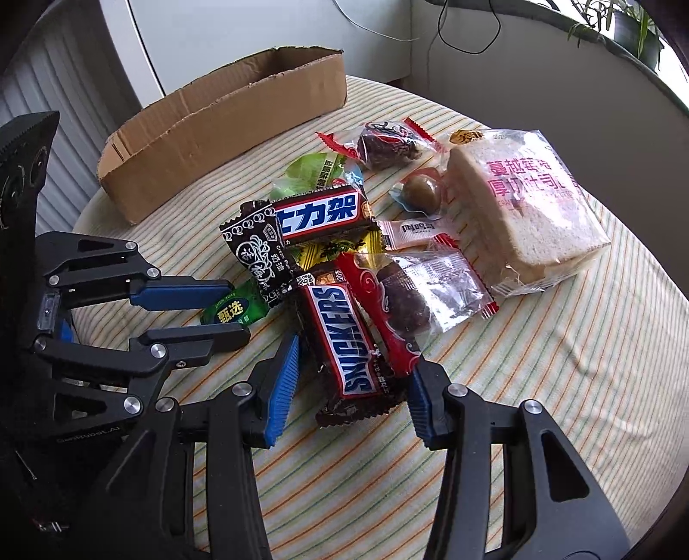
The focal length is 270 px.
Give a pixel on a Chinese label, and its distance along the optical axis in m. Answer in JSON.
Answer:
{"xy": [318, 214], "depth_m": 0.140}

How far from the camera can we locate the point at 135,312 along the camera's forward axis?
0.468 feet

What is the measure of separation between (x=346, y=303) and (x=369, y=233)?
5.0 cm

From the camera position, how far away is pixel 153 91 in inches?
9.73

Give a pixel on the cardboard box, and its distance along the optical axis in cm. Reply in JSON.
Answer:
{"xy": [225, 129], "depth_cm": 18.2}

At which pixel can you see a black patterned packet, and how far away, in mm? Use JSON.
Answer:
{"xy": [258, 254], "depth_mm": 125}

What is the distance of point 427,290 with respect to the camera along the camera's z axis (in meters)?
0.099

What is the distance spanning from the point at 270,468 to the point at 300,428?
1.07 inches

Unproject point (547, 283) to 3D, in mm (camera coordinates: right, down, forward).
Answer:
(114, 7, 119)

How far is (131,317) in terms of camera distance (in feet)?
0.461

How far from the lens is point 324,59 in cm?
18.3

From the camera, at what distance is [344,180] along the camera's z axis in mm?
163

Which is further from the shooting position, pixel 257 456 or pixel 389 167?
pixel 389 167

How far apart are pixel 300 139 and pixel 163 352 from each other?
207 millimetres

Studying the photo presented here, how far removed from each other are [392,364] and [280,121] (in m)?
0.226

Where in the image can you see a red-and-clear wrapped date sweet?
[401, 310]

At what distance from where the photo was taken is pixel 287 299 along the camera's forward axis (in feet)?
0.454

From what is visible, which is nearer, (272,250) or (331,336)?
(331,336)

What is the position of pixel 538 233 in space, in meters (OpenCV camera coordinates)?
(0.104, -0.021, 0.115)

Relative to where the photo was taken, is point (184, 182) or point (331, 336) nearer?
point (331, 336)

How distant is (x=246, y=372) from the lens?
12.1 centimetres
